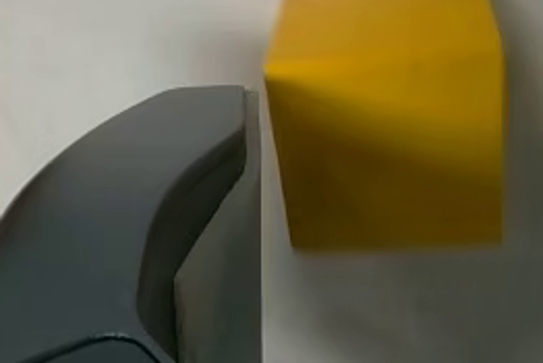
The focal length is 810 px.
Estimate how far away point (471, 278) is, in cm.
20.3
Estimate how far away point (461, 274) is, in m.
0.203
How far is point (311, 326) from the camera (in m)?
0.220
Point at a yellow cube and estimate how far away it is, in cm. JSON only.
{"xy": [386, 67], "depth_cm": 12.7}
